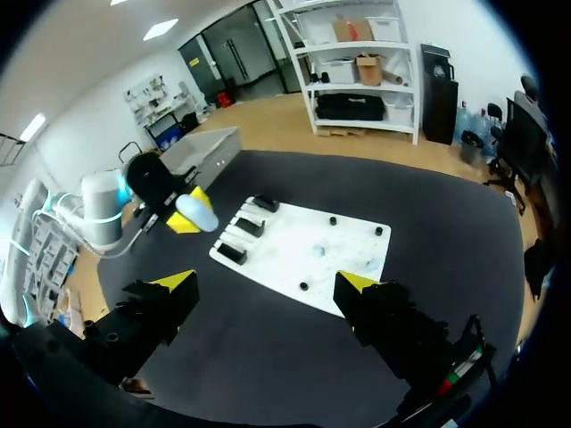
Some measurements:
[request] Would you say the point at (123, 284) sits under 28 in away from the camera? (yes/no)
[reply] Yes.
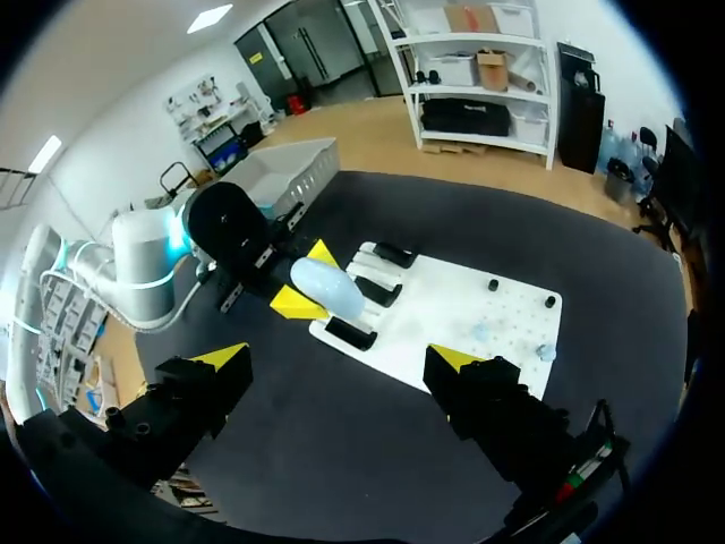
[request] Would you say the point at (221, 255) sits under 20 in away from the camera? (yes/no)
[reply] Yes.
